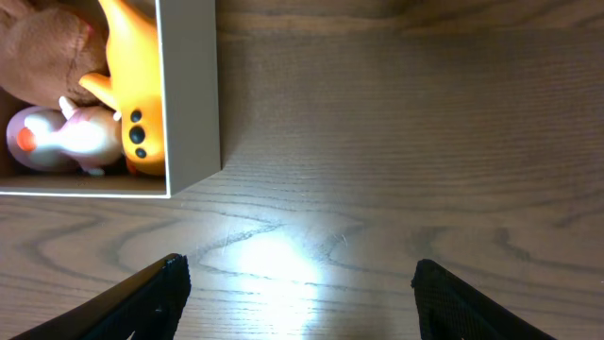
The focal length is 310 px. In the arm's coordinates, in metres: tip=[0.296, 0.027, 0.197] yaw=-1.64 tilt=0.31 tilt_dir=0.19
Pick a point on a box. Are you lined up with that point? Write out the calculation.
Box: at (185, 17)
Where the gripper would land: (317, 177)
Gap right in the image ≈ -0.097 m
Gap up in the image ≈ 0.128 m
Image right, in the arm's axes = (cos(yaw), sin(yaw)) = (cos(-1.64), sin(-1.64)) = (-0.069, -0.998)
Image up, in the arm's axes = (-sin(yaw), cos(yaw)) = (0.998, -0.069)
Move = gap right × image right + gap up × image up = -0.097 × (-0.069, -0.998) + 0.128 × (0.998, -0.069) = (0.134, 0.088) m
New position = tip + move = (0.296, 0.027) + (0.134, 0.088) = (0.430, 0.115) m
Length of the move = √(0.134² + 0.088²) = 0.160 m
Lined up (within 0.02 m)? 0.160 ≥ 0.02, so no
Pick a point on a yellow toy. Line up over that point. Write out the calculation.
Yellow toy: at (128, 91)
Where the gripper would land: (317, 177)
Gap right in the image ≈ -0.149 m
Gap up in the image ≈ 0.076 m
Image right, in the arm's axes = (cos(yaw), sin(yaw)) = (cos(-1.64), sin(-1.64)) = (-0.069, -0.998)
Image up, in the arm's axes = (-sin(yaw), cos(yaw)) = (0.998, -0.069)
Move = gap right × image right + gap up × image up = -0.149 × (-0.069, -0.998) + 0.076 × (0.998, -0.069) = (0.086, 0.143) m
New position = tip + move = (0.296, 0.027) + (0.086, 0.143) = (0.382, 0.170) m
Length of the move = √(0.086² + 0.143²) = 0.167 m
Already lined up (within 0.02 m)? 0.167 ≥ 0.02, so no
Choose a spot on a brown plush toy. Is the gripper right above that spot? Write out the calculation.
Brown plush toy: at (53, 41)
Where the gripper would land: (317, 177)
Gap right in the image ≈ -0.194 m
Gap up in the image ≈ 0.110 m
Image right, in the arm's axes = (cos(yaw), sin(yaw)) = (cos(-1.64), sin(-1.64)) = (-0.069, -0.998)
Image up, in the arm's axes = (-sin(yaw), cos(yaw)) = (0.998, -0.069)
Move = gap right × image right + gap up × image up = -0.194 × (-0.069, -0.998) + 0.110 × (0.998, -0.069) = (0.123, 0.186) m
New position = tip + move = (0.296, 0.027) + (0.123, 0.186) = (0.419, 0.213) m
Length of the move = √(0.123² + 0.186²) = 0.223 m
Lined up (within 0.02 m)? 0.223 ≥ 0.02, so no
